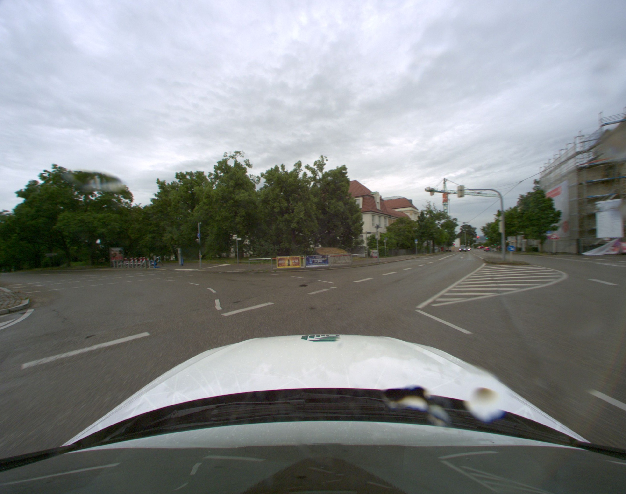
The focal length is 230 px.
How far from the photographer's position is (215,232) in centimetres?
2665

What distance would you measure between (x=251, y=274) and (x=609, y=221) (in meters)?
40.4

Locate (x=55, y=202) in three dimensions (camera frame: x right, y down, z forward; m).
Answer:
(-32.84, -5.28, 29.39)

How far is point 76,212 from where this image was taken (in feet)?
99.2

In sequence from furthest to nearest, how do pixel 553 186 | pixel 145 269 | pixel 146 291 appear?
pixel 553 186 → pixel 145 269 → pixel 146 291

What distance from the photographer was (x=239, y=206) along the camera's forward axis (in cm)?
2660

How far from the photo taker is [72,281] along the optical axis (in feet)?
46.7

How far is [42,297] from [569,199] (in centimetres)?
5258

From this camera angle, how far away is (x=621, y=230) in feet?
86.7

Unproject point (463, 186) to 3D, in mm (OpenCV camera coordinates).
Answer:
(12305, -4920, 19687)

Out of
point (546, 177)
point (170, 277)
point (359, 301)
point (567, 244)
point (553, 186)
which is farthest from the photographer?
point (546, 177)

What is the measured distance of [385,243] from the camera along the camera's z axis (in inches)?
1313

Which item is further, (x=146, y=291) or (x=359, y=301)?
(x=146, y=291)

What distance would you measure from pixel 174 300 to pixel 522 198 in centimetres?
6447

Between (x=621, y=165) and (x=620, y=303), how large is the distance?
4057 cm

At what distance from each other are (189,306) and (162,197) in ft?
105

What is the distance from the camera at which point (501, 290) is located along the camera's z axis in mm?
7325

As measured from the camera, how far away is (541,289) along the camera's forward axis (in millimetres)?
7278

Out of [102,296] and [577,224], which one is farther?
[577,224]

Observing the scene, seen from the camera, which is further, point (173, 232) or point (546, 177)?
point (546, 177)

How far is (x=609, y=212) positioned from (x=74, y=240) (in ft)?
270

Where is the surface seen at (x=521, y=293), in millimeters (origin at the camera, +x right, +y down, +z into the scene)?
(5964, 1376, 6852)

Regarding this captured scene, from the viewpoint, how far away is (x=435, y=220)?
54929 millimetres
